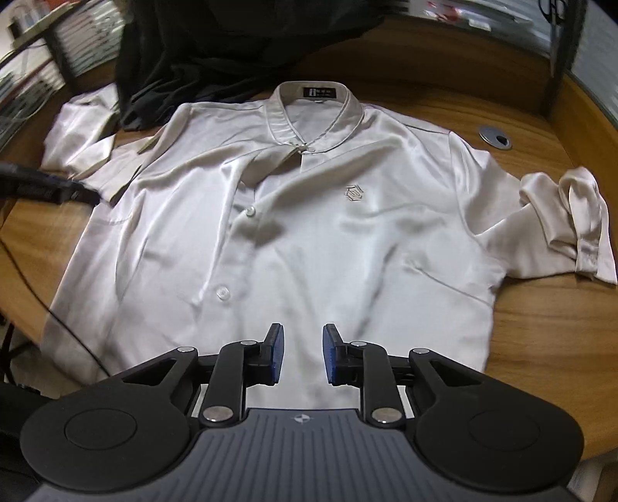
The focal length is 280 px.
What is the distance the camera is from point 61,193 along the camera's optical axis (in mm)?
184

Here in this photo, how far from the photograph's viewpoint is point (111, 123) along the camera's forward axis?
44.7 centimetres

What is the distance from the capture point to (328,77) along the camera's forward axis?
1.491 ft

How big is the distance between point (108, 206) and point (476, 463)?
1.443 feet

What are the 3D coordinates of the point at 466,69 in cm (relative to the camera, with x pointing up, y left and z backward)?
(34.9, -29.8, -37.1)

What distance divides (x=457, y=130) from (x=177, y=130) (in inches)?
16.70

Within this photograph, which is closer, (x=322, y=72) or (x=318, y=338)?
(x=318, y=338)

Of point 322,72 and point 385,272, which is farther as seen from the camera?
point 322,72

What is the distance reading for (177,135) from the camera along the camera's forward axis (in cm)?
39.3

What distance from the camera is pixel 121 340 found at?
223mm

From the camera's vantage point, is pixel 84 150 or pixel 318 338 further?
pixel 84 150

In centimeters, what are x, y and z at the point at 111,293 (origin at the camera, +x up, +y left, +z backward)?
(-3.3, 19.8, -25.2)

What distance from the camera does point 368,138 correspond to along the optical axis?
334 mm

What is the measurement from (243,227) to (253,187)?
2.31 inches

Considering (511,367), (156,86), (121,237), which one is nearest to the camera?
(511,367)

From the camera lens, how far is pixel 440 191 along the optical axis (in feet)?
0.890

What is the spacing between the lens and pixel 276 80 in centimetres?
46.3

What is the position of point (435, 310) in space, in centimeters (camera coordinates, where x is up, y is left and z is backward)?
(-3.8, -10.5, -20.7)

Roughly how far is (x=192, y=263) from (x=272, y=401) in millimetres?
148

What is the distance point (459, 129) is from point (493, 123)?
0.269 ft

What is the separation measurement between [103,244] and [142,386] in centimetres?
31.5

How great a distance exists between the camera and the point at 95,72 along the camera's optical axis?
0.459 meters

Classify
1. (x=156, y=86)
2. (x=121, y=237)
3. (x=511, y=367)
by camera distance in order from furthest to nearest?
(x=156, y=86), (x=121, y=237), (x=511, y=367)
